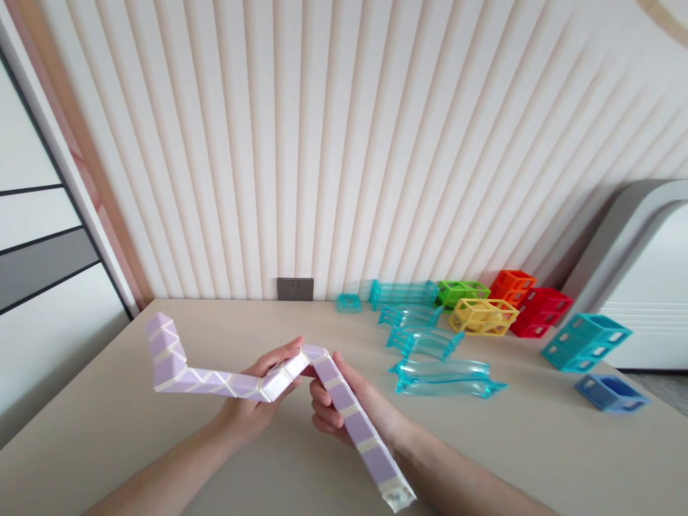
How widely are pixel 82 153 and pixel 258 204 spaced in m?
0.326

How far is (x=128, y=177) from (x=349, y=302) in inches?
22.81

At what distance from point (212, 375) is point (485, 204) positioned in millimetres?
579

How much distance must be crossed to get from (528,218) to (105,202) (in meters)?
0.852

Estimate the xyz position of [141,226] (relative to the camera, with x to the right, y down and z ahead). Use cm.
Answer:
(-42.9, -8.6, 45.9)

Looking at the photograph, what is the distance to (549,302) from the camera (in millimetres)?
557

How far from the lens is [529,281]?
0.634 meters

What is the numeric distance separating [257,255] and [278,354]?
31.0 centimetres

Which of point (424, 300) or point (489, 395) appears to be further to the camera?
point (424, 300)

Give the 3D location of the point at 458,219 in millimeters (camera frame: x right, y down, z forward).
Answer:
(227, -105, 545)

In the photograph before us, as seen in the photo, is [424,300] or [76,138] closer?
[76,138]

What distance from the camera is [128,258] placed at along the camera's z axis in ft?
1.664

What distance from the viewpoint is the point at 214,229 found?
485 mm

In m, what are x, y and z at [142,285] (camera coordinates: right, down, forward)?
(-0.508, 0.094, 0.563)

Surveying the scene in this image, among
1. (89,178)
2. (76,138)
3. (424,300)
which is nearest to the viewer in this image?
(76,138)

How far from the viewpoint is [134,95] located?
30.7cm

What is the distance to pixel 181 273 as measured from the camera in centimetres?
54.9

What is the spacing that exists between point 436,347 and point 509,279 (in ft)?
0.951

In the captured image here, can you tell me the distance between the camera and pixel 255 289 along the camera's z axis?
0.604m

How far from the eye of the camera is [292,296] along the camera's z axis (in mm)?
626

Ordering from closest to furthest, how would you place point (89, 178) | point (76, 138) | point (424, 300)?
point (76, 138)
point (89, 178)
point (424, 300)

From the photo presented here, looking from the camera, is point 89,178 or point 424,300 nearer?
point 89,178

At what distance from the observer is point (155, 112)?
0.327 meters
